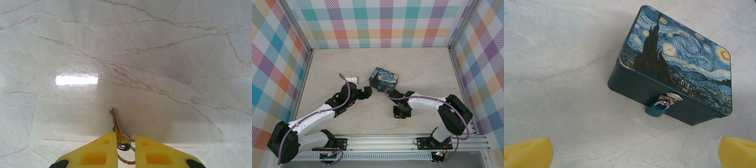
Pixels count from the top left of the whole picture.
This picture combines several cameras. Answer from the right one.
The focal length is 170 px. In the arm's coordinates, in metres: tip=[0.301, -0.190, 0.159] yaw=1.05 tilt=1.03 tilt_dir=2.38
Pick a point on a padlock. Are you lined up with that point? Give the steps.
Padlock: pixel (657, 108)
Spot straight below the gripper: (592, 164)
Error right in the image ≈ 0.081 m
Error up in the image ≈ 0.076 m
Image right, in the arm's axes = (cos(yaw), sin(yaw)) = (cos(1.05), sin(1.05)) = (0.498, 0.867)
Image up, in the arm's axes = (-sin(yaw), cos(yaw)) = (-0.867, 0.498)
Move = error right * image right + error up * image up = 0.081 * (0.498, 0.867) + 0.076 * (-0.867, 0.498) = (-0.026, 0.108) m
New position = tip + move = (0.301, -0.190) + (-0.026, 0.108) = (0.275, -0.082) m
Distance to move = sqrt((-0.026)^2 + 0.108^2) = 0.111 m
Lined up (within 0.02 m)? 0.111 >= 0.02, so no
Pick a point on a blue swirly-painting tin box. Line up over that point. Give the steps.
Blue swirly-painting tin box: pixel (679, 66)
Spot straight below the gripper: (592, 164)
Error right in the image ≈ 0.089 m
Error up in the image ≈ 0.119 m
Image right, in the arm's axes = (cos(yaw), sin(yaw)) = (cos(1.05), sin(1.05)) = (0.498, 0.867)
Image up, in the arm's axes = (-sin(yaw), cos(yaw)) = (-0.867, 0.498)
Move = error right * image right + error up * image up = 0.089 * (0.498, 0.867) + 0.119 * (-0.867, 0.498) = (-0.059, 0.136) m
New position = tip + move = (0.301, -0.190) + (-0.059, 0.136) = (0.242, -0.054) m
Distance to move = sqrt((-0.059)^2 + 0.136^2) = 0.148 m
Already lined up (within 0.02 m)? 0.148 >= 0.02, so no
